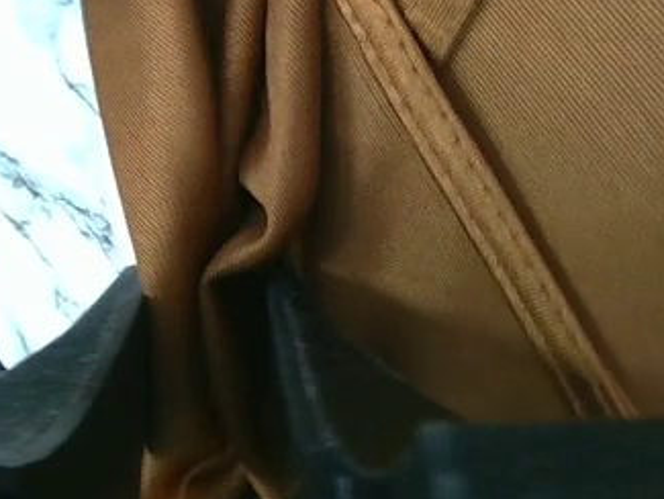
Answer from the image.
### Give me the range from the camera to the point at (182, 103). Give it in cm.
around 12.4 centimeters

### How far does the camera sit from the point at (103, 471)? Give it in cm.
around 9.2 centimeters

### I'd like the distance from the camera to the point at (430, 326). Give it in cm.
around 13.4 centimeters

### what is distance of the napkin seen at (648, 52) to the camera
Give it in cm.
around 9.5 centimeters

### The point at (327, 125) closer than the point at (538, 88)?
no

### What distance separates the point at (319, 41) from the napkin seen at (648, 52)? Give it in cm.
around 5.0 centimeters

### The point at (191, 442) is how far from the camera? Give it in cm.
around 13.9 centimeters

